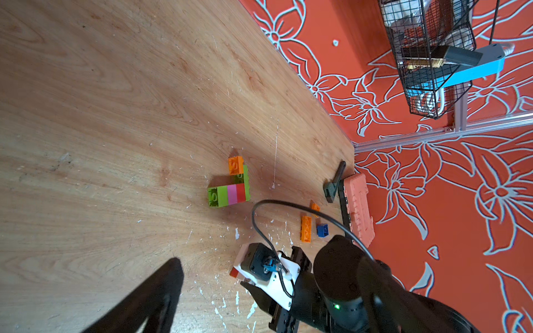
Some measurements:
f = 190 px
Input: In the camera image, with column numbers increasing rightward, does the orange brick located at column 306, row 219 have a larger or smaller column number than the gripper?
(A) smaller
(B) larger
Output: (B) larger
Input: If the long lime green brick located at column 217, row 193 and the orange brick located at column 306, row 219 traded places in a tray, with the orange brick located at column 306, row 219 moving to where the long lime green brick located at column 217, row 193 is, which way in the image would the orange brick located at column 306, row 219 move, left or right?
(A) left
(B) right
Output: (A) left
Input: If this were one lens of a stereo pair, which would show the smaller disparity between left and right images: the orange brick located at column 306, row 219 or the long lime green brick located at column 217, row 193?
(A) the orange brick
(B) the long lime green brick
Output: (A) the orange brick
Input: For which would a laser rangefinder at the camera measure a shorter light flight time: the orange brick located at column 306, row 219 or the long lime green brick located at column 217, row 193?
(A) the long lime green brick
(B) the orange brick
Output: (A) the long lime green brick
